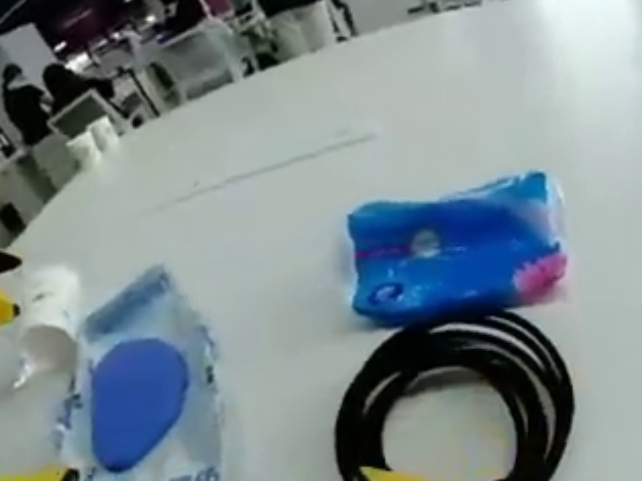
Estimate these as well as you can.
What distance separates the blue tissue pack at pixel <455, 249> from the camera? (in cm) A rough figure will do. 26 centimetres
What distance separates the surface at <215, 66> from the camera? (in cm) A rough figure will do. 276 centimetres
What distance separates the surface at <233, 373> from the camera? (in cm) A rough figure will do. 25 centimetres
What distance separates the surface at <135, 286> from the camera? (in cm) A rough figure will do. 32 centimetres
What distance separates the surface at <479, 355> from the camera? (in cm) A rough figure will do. 19 centimetres
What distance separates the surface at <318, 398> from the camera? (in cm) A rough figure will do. 22 centimetres
